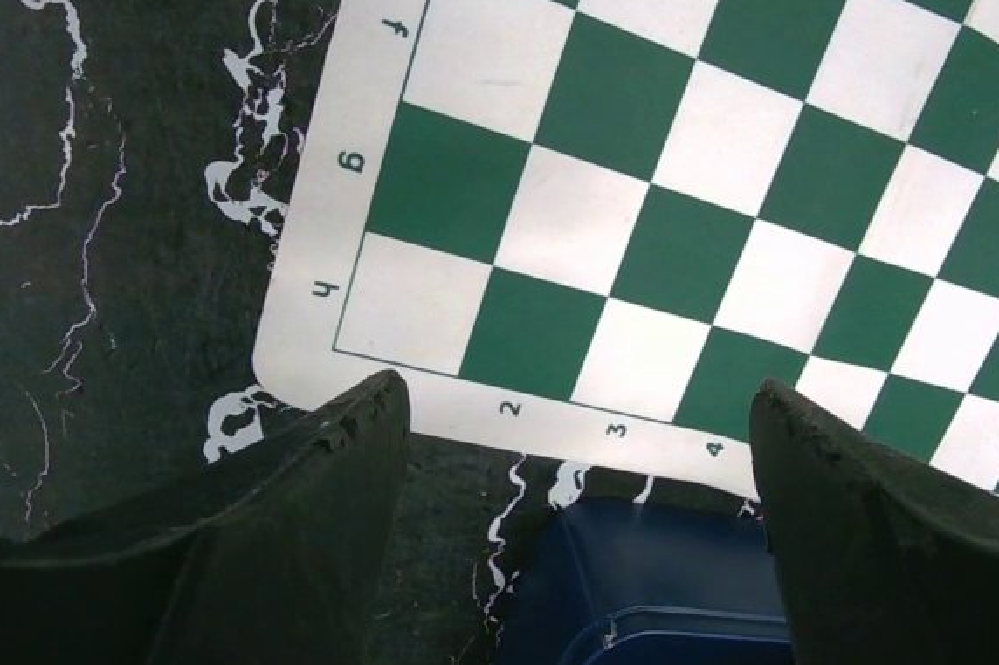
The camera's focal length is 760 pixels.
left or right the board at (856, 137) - Right
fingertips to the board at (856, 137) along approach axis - 10.5 cm
